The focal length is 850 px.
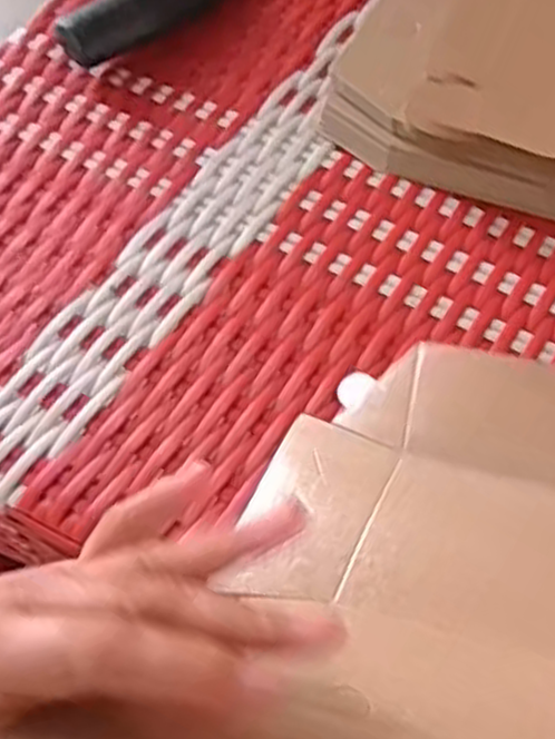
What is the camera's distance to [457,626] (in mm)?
265

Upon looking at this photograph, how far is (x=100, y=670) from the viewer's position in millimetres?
199

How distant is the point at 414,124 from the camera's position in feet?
1.37

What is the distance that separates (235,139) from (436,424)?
201 millimetres

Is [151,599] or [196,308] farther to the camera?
[196,308]

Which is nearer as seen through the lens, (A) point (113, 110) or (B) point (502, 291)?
(B) point (502, 291)

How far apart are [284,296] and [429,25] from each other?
171 millimetres

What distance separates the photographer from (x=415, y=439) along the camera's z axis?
33.2 cm

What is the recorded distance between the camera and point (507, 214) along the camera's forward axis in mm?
414

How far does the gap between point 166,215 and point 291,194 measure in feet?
0.20

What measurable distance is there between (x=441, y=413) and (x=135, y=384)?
130 mm

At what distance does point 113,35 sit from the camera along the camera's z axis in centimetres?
48.3

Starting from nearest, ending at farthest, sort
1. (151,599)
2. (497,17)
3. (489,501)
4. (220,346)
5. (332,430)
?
(151,599) < (489,501) < (332,430) < (220,346) < (497,17)

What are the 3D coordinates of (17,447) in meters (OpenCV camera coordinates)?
(-0.102, 0.034, 0.360)

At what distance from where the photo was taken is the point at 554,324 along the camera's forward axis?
0.37 meters

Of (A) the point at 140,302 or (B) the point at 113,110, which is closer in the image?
(A) the point at 140,302

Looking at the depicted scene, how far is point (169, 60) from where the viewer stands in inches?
19.58

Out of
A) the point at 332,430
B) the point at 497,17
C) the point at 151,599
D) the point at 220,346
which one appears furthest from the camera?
the point at 497,17

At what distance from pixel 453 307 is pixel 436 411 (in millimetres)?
66

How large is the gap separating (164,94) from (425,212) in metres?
0.15

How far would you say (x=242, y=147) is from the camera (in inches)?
17.98

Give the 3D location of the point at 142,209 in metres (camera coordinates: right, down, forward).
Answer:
(-0.061, -0.072, 0.438)

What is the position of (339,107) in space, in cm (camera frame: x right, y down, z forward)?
(3.4, -12.6, 45.2)
